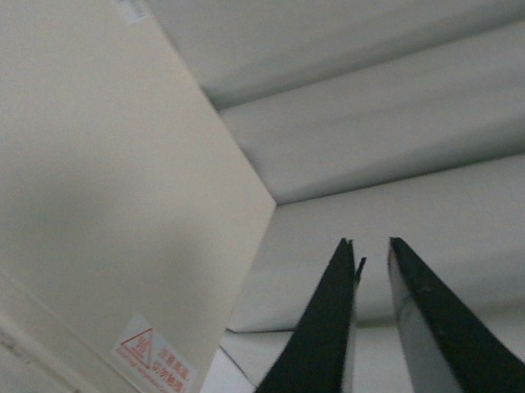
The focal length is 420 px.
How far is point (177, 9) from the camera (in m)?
0.287
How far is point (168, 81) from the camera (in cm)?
28.9
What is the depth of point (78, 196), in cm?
20.2
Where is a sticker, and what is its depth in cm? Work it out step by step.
Pixel: (144, 351)
Edges: (139, 379), (170, 345)
Size in pixels = √((170 − 139)² + (379 − 345)²) = 46 px
Actual size ≈ 2.3 cm
Distance = focal length × actual size ÷ size in pixels = 420 × 2.3 ÷ 46 = 21.0 cm
